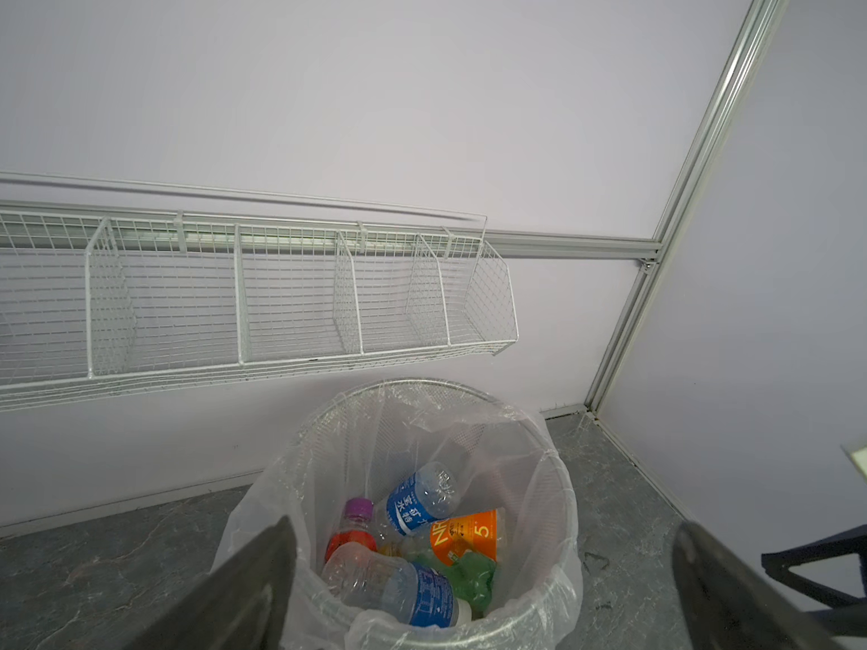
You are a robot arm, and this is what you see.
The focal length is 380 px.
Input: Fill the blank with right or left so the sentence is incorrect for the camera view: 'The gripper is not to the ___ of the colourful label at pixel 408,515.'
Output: right
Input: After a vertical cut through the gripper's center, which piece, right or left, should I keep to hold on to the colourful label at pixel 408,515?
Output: left
